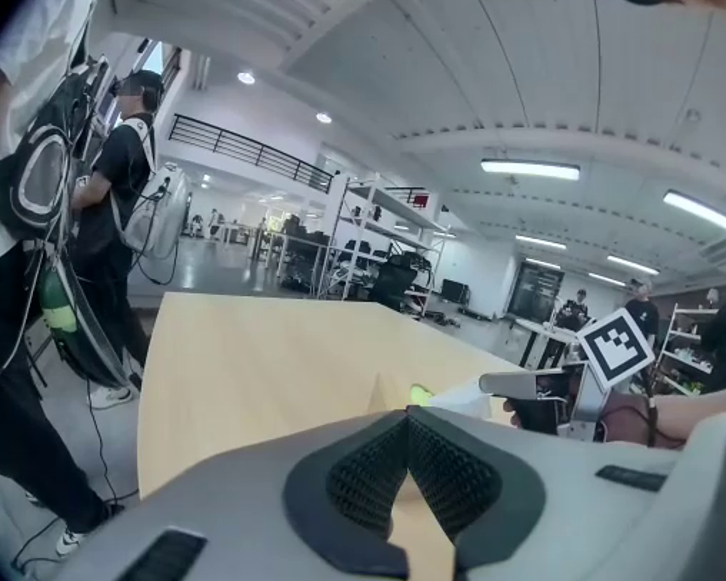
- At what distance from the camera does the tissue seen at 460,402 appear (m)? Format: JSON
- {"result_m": 0.22}
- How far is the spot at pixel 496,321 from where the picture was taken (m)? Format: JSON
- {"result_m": 4.85}
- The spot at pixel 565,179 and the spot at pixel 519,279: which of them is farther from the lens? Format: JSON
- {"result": "spot at pixel 519,279"}
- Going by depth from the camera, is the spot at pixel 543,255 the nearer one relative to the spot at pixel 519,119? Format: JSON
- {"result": false}
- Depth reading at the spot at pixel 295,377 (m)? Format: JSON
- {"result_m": 0.42}
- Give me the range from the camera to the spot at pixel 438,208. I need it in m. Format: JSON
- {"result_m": 4.03}
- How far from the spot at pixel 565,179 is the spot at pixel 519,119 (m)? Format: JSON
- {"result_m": 1.28}
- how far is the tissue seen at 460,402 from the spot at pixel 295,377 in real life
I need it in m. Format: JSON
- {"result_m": 0.32}
